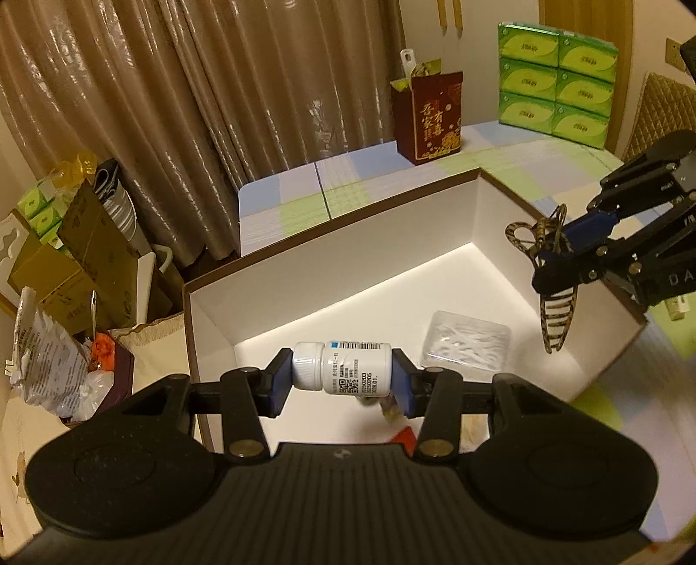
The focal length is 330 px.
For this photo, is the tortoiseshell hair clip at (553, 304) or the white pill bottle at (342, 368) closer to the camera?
the white pill bottle
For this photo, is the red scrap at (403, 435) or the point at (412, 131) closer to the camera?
the red scrap at (403, 435)
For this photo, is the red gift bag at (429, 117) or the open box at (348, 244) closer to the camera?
the open box
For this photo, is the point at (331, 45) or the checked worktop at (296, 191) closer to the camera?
the checked worktop at (296, 191)
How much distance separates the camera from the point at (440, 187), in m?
~0.326 metres
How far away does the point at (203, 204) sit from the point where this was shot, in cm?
~142.6 centimetres
